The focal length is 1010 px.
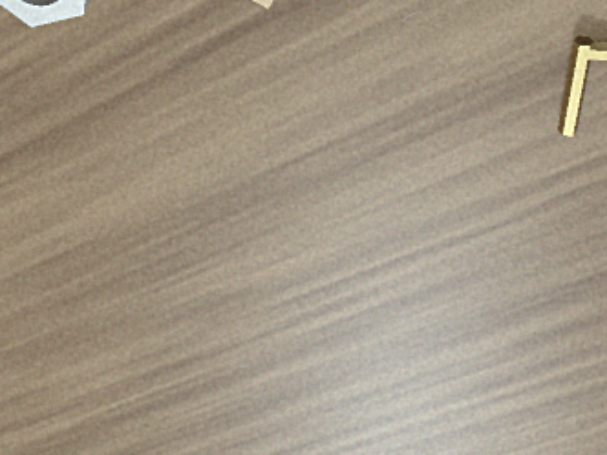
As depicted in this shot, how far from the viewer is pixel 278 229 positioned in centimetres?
31.2

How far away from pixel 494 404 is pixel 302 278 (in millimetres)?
88

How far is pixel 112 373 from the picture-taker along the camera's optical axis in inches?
14.51

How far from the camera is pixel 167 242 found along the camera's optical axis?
0.321 meters

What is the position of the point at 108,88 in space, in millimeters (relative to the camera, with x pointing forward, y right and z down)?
(284, -54, -39)

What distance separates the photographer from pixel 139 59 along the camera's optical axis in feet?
0.906

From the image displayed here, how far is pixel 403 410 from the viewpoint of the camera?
14.36 inches

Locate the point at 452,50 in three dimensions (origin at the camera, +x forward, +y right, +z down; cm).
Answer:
(26.2, 3.9, -4.7)

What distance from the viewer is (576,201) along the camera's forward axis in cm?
29.1

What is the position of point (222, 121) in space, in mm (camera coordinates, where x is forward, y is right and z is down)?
(287, -23, -30)

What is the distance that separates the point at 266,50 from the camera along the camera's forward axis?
10.60 inches

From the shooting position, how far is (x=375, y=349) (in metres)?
0.344

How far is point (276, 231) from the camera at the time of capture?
1.026ft
